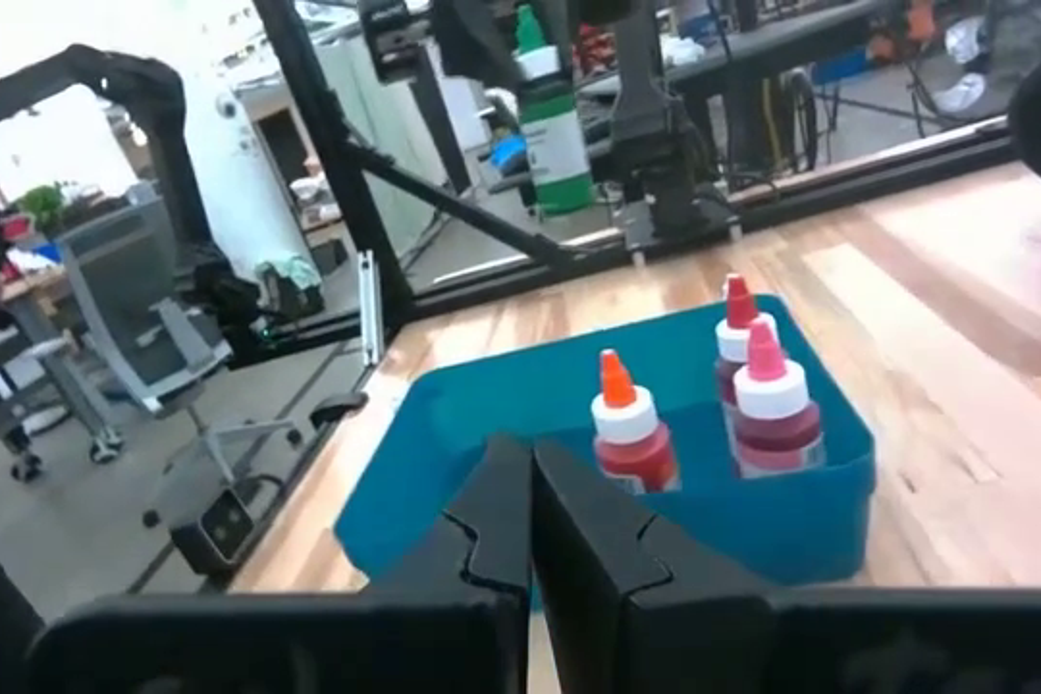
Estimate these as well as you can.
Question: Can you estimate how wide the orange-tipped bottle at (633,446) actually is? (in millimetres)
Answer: 27 millimeters

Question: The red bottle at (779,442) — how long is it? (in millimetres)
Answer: 64 millimeters

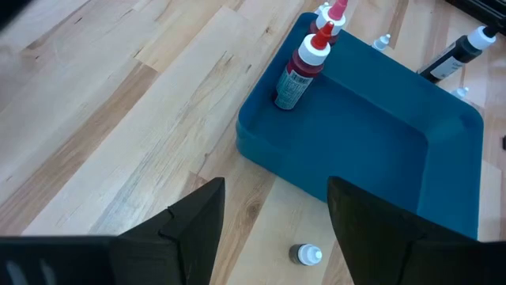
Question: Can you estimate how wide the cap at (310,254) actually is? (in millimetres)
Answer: 22 millimeters

